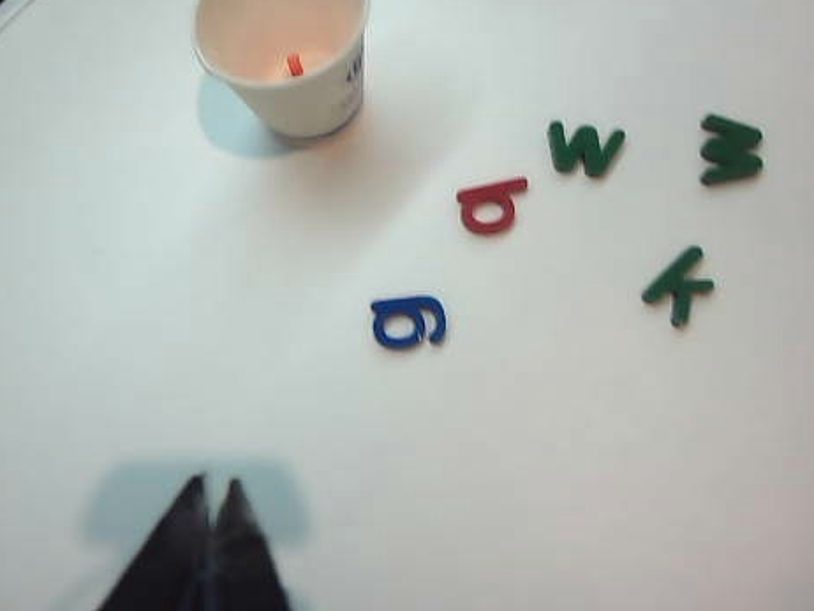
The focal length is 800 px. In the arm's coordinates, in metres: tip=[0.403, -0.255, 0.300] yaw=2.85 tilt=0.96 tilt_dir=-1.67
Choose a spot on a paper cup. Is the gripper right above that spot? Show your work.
Paper cup: pixel (279, 36)
Spot straight below the gripper: (434, 548)
Gap right in the picture ≈ -0.055 m
Gap up in the picture ≈ 0.221 m
Picture right, in the arm's axes = (cos(yaw), sin(yaw)) = (cos(2.85), sin(2.85)) = (-0.958, 0.287)
Picture up, in the arm's axes = (-sin(yaw), cos(yaw)) = (-0.287, -0.958)
Move = gap right × picture right + gap up × picture up = -0.055 × (-0.958, 0.287) + 0.221 × (-0.287, -0.958) = (-0.011, -0.228) m
Target = tip + move = (0.403, -0.255) + (-0.011, -0.228) = (0.392, -0.483) m
Length of the move = √((-0.011)² + (-0.228)²) = 0.228 m
Lined up (within 0.02 m)? 0.228 ≥ 0.02, so no
